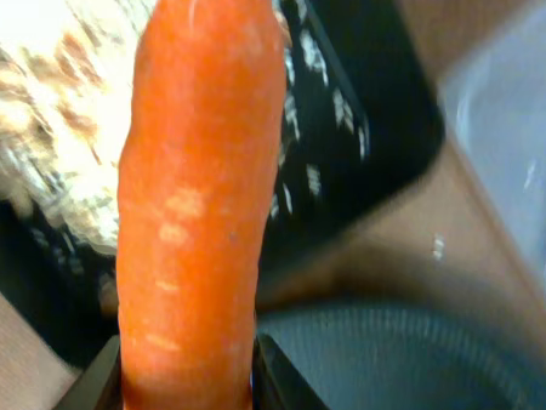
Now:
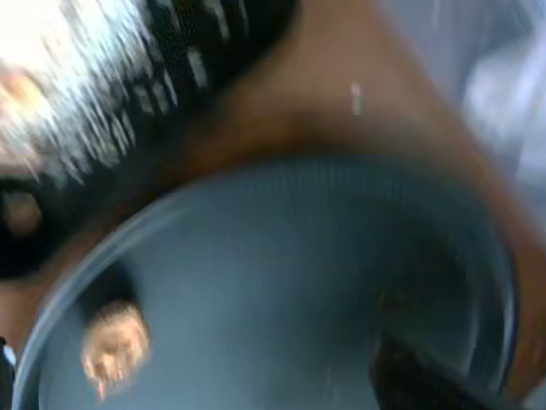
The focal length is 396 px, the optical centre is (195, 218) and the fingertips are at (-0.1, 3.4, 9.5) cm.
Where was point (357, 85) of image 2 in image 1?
[440, 236]
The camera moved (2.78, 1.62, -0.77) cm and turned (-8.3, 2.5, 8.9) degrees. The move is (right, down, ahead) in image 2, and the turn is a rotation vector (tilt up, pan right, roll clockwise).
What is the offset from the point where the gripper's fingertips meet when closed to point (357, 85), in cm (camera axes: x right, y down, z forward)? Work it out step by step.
In image 1: (440, 236)
Lens distortion: small
Without the rotation = (440, 236) rotated by (8.3, -2.5, -8.9) degrees = (415, 143)
Disparity in x = 415 - 357 = 58 px
Pixels from centre = 415 - 195 = 220 px
Depth = (focal length * move right - pixels from centre * move ahead) / disparity = (396 * 2.78 - 220 * (-0.77)) / 58 = (1100.88 - (-169.4)) / 58 = 1270.28 / 58 = 21.9 cm
Right of the camera = (x - centre x) * depth / focal length = (357 - 195) * 21.9 / 396 = 9.0 cm
Down from the camera = (y - centre y) * depth / focal length = (85 - 218) * 21.9 / 396 = -7.4 cm
Offset = (right, down, depth) - fingertips = (9.0, -7.4, 21.9) - (-0.1, 3.4, 9.5) = (9.1, -10.8, 12.4) cm
Is that point where the fingertips would close? no
